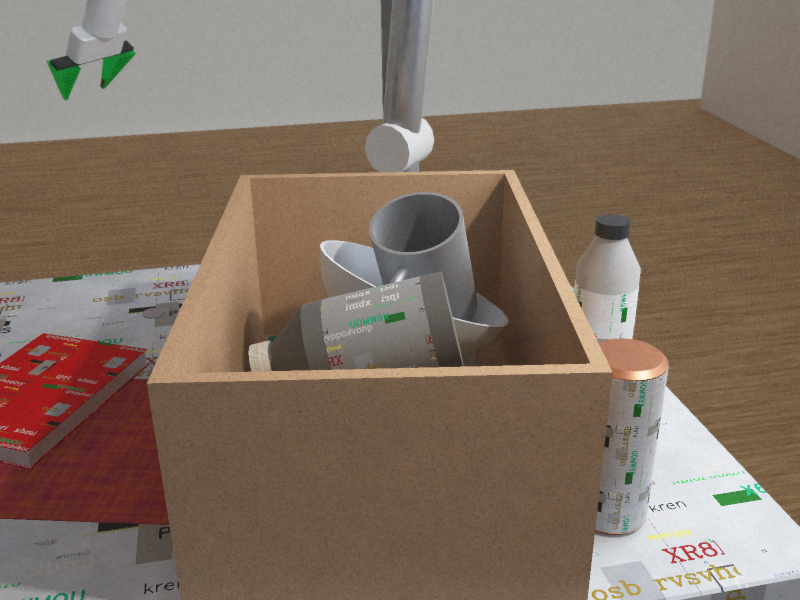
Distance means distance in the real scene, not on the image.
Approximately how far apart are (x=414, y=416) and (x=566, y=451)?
0.093m

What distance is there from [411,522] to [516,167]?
3923 mm

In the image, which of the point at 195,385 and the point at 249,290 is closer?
the point at 195,385

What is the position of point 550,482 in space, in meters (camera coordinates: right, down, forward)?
(0.090, 0.109, 0.520)

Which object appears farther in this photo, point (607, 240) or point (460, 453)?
point (607, 240)

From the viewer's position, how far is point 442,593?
556mm

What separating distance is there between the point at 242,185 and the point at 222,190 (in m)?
3.354

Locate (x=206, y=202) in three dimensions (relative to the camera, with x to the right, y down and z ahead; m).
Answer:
(-0.870, -0.438, 3.904)

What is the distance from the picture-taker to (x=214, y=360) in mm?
625

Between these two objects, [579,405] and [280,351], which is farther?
[280,351]

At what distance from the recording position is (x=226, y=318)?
0.676 m

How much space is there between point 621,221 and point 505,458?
0.327 m

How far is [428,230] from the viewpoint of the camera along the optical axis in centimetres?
74.9

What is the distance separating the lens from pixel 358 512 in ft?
1.724

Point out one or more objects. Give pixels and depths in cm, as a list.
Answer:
- can (630, 433): 57.4 cm

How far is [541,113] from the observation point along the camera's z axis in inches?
209.55

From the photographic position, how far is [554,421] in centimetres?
50.1

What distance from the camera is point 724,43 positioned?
506.5 centimetres
